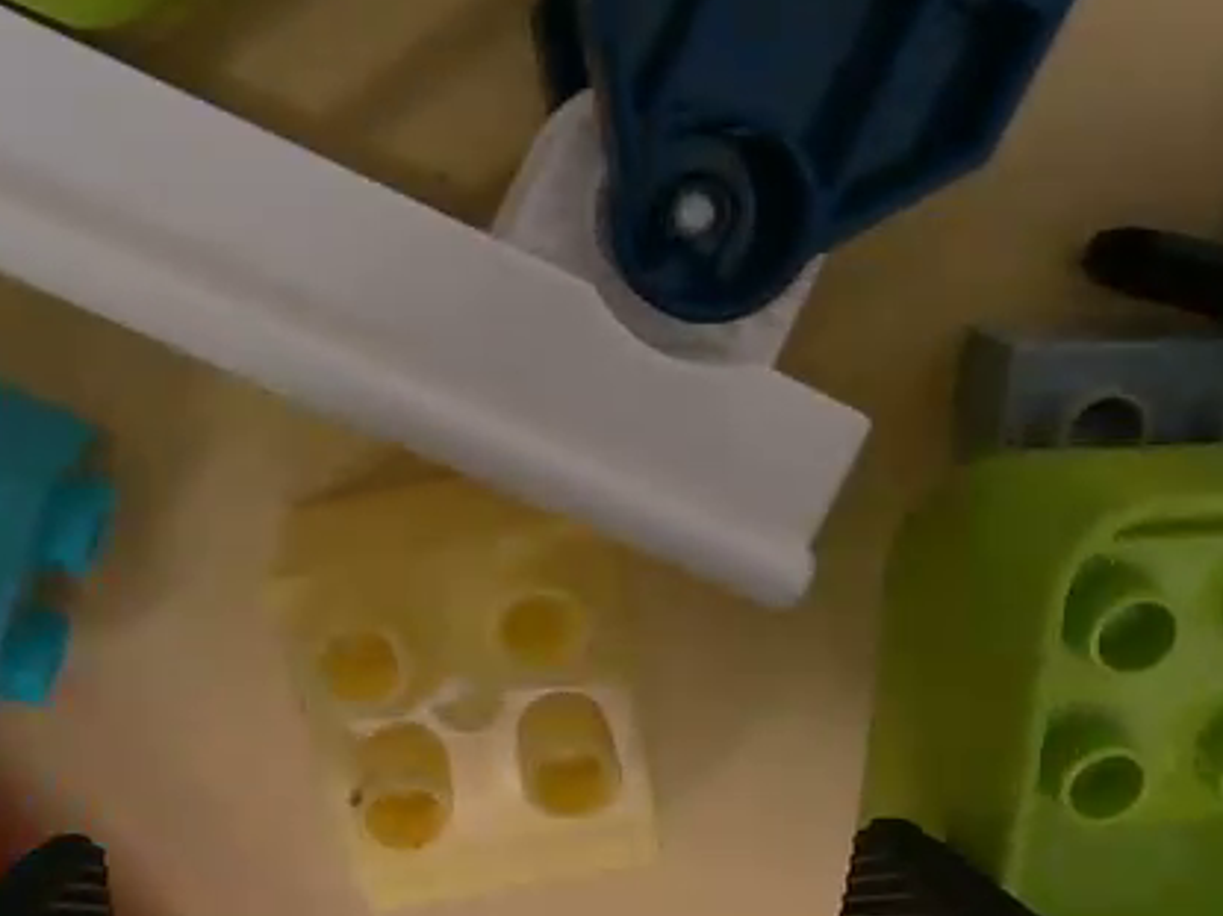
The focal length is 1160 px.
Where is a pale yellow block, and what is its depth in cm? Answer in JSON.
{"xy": [467, 684], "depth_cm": 11.7}
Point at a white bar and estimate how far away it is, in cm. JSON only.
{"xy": [184, 290], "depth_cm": 7.8}
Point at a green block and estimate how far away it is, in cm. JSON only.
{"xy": [1192, 728], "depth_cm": 8.9}
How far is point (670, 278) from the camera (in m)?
0.084
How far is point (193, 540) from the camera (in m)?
0.129
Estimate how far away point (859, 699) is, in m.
0.136
